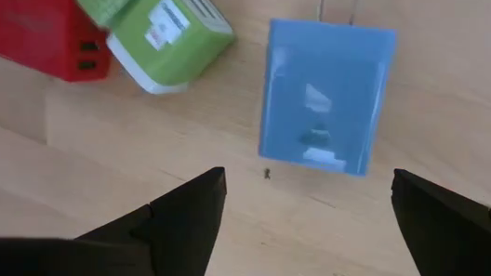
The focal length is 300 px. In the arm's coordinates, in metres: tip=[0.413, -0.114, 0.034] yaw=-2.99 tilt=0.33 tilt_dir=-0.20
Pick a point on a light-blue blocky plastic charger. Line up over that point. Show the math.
Light-blue blocky plastic charger: pixel (325, 96)
Spot straight below the gripper: (313, 170)
Gap right in the image ≈ 0.003 m
Gap up in the image ≈ 0.029 m
Image right, in the arm's axes = (cos(yaw), sin(yaw)) = (cos(-2.99), sin(-2.99)) = (-0.989, -0.151)
Image up, in the arm's axes = (-sin(yaw), cos(yaw)) = (0.151, -0.989)
Move = gap right × image right + gap up × image up = 0.003 × (-0.989, -0.151) + 0.029 × (0.151, -0.989) = (0.001, -0.029) m
Goal = tip + move = (0.413, -0.114) + (0.001, -0.029) = (0.414, -0.143) m
Length of the move = √(0.001² + (-0.029)²) = 0.029 m
Lined up already (within 0.02 m)? 0.029 ≥ 0.02, so no
